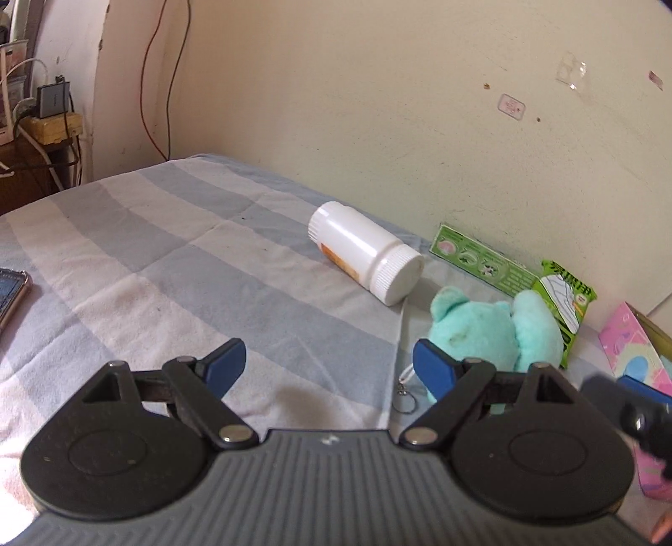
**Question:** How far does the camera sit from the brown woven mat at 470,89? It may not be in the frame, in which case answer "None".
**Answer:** None

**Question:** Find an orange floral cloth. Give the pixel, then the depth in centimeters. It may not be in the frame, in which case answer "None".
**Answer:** None

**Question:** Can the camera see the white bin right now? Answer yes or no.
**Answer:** No

**Question:** white bottle visible? Answer yes or no.
**Answer:** Yes

**Question:** What is the depth value of the striped bedsheet at 176,269? It may not be in the frame, in which case answer "None".
**Answer:** 21.0 cm

